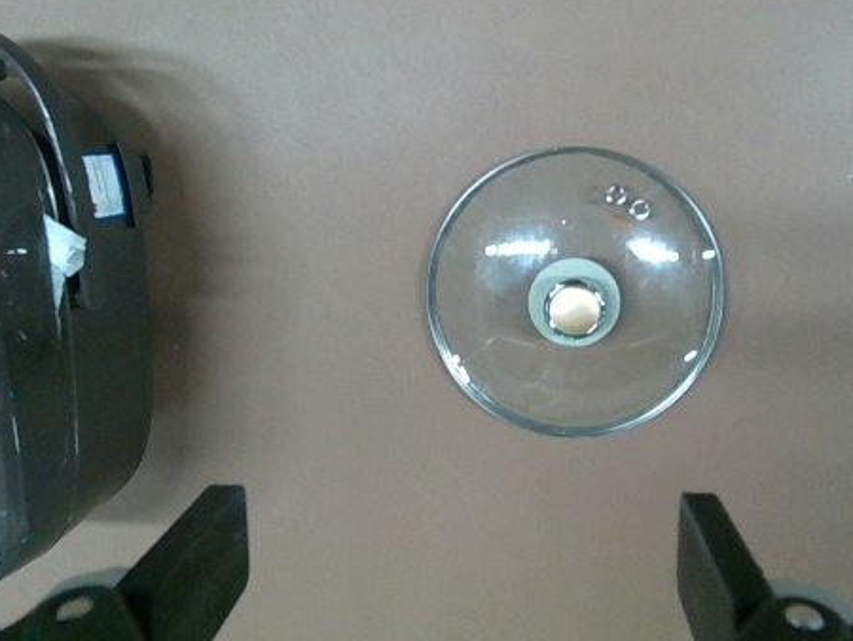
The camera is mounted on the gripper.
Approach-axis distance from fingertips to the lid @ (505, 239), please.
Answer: Along the tool axis, the lid sits beyond the tool tip by 44.2 centimetres.
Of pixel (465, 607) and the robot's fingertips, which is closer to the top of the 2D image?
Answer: The robot's fingertips are nearer the top of the 2D image than pixel (465, 607).
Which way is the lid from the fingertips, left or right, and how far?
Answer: The left/right gap between the gripper fingers and the lid measures 0.5 centimetres to the right.
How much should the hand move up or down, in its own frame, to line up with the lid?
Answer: To line the gripper up with the lid in its own frame, it must move 3.6 centimetres up.
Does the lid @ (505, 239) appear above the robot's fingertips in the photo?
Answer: Yes.
